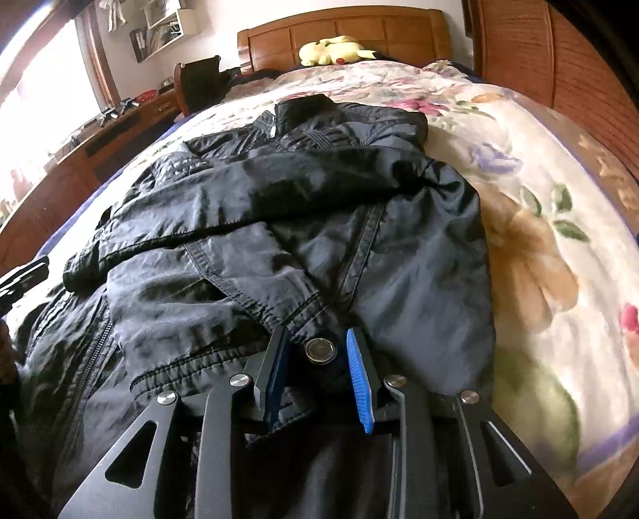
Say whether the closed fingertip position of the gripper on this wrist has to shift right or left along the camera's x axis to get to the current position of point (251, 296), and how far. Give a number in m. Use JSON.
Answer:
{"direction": "left", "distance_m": 0.035}

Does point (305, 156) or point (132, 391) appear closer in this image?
point (132, 391)

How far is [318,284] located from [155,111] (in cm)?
181.3

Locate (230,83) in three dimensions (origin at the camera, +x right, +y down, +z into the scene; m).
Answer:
(-0.517, -1.128, 1.096)

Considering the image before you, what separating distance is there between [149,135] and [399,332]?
1.755 meters

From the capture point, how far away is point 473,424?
0.159ft

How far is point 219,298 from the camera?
133mm

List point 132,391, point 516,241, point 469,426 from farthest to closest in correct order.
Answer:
point 516,241 → point 132,391 → point 469,426

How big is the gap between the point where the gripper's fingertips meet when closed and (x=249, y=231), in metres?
0.086

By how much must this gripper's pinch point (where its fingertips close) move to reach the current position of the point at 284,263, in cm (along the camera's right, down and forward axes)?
(-1.9, -4.0, 1.0)

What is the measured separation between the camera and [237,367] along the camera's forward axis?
0.325 ft

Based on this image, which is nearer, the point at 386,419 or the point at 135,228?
the point at 386,419

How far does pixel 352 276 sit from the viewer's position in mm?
132

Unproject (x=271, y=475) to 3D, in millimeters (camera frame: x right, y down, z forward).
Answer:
(-20, 92, 80)

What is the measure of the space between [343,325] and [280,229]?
84 mm

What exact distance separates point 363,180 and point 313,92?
69.8cm

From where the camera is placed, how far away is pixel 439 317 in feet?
0.329

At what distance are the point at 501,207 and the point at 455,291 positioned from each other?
0.392 ft

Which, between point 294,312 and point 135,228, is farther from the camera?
point 135,228

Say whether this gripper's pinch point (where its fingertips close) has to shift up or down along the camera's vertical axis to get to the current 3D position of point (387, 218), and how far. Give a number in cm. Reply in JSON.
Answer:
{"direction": "up", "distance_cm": 7.0}

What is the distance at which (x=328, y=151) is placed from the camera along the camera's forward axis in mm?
168

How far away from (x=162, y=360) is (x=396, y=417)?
10.4 centimetres

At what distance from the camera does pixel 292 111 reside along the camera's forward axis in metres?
0.293

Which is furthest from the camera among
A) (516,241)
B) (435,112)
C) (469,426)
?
(435,112)

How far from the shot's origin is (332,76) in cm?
85.5

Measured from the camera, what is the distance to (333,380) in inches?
3.97

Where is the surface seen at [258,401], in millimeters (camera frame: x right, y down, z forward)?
(-18, 41, 66)
